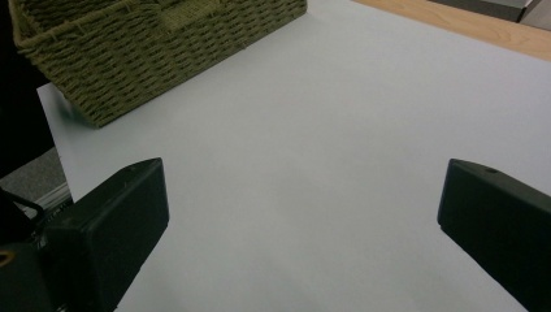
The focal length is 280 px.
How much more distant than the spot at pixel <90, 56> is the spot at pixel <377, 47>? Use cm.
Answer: 6 centimeters.
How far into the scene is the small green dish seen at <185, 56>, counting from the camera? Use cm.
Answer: Not in frame.
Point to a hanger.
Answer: Not in frame.
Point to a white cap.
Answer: No white cap in view.
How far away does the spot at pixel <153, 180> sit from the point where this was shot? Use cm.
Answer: 8 centimeters.
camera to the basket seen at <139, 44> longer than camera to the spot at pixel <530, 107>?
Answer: Yes.
